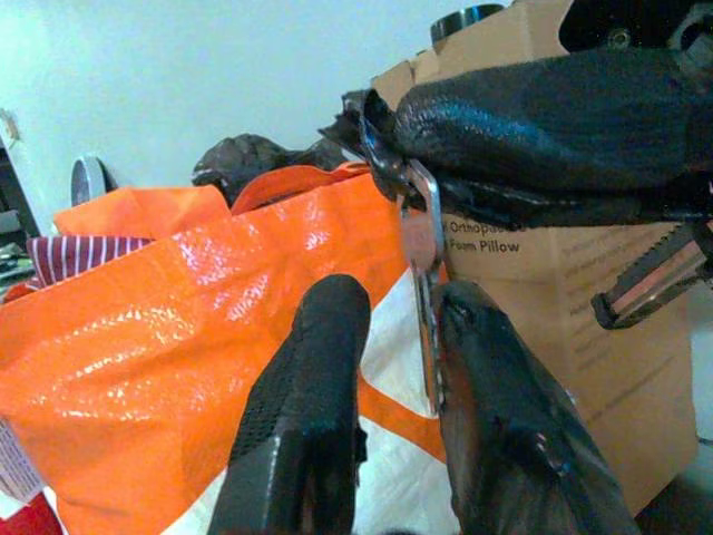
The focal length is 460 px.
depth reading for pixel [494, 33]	29.3 centimeters
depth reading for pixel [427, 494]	34.2 centimeters
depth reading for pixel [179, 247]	24.6 centimeters
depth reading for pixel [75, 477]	23.6 centimeters
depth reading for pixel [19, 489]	24.7 centimeters
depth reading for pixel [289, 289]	27.2 centimeters
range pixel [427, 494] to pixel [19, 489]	25.9 centimeters
